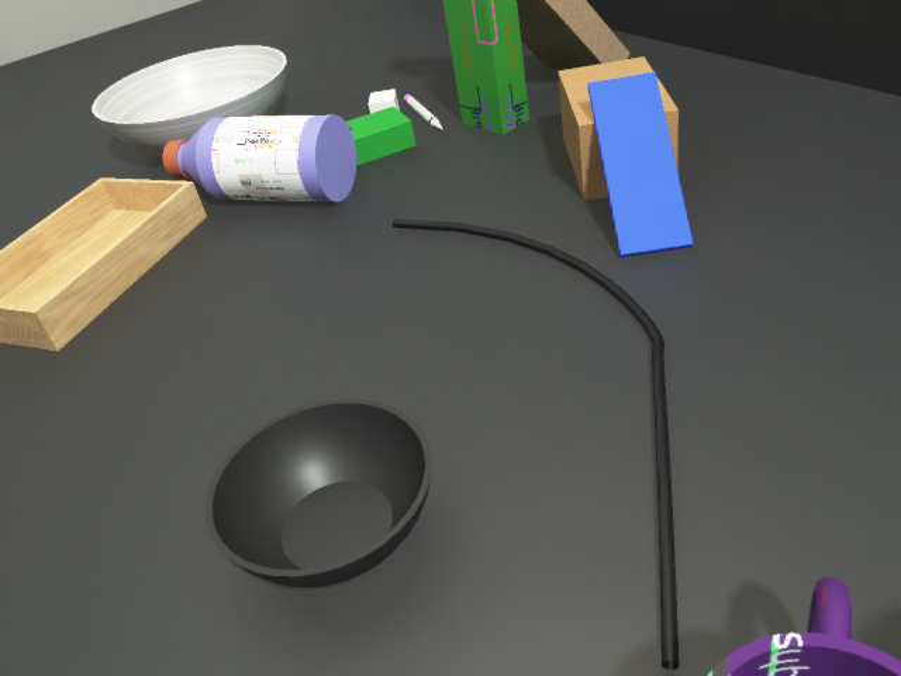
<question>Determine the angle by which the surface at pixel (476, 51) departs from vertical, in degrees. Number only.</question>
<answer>0</answer>
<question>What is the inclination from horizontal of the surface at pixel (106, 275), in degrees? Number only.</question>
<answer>90</answer>
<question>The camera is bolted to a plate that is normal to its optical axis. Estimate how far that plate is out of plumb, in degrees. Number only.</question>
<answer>37</answer>
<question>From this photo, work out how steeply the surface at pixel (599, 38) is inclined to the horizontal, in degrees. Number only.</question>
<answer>90</answer>
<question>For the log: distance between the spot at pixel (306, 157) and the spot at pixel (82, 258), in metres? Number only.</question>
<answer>0.194</answer>
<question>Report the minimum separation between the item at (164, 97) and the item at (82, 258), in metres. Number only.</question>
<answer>0.052</answer>
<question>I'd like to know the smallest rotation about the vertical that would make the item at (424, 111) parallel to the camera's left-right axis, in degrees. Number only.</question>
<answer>68</answer>
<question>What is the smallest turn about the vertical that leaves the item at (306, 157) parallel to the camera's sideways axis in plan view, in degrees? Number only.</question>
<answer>19</answer>
